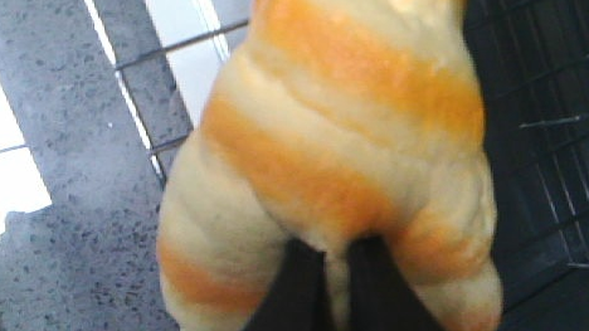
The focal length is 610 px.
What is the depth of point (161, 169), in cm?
22.9
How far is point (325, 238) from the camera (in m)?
0.106
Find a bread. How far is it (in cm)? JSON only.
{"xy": [339, 131], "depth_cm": 10.3}
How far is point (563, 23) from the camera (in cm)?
24.4
